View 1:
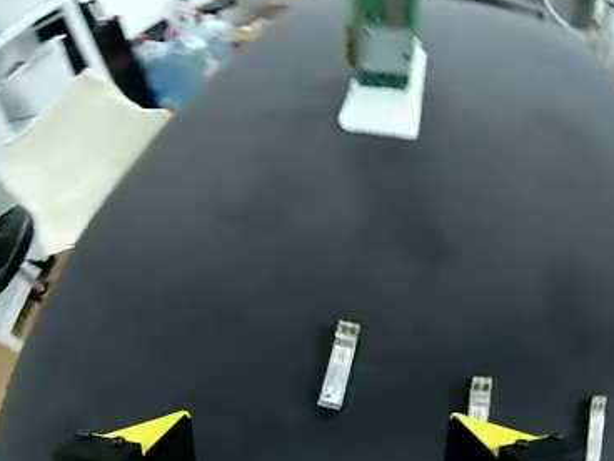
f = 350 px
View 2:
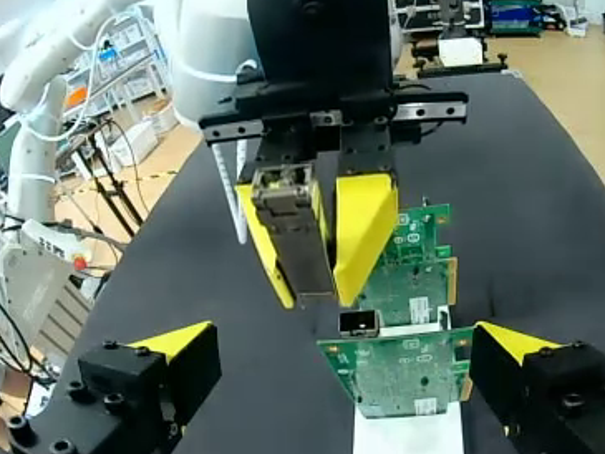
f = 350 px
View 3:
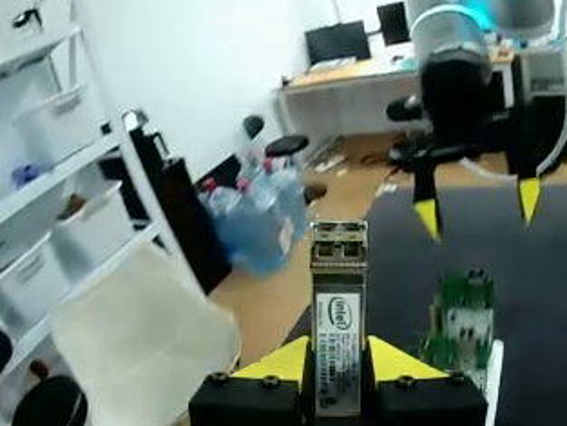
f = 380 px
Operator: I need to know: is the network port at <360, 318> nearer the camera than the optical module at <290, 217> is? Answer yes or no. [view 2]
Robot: No.
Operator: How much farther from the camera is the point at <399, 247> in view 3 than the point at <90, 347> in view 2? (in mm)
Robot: 270
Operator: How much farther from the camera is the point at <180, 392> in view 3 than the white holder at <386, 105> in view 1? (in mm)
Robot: 640
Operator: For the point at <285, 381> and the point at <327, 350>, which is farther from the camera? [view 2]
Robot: point at <285, 381>
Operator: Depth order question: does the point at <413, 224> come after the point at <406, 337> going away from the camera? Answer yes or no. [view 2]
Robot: Yes.
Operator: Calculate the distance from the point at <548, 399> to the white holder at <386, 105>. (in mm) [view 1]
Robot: 323
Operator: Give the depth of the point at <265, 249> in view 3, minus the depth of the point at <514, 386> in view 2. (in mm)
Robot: 1967
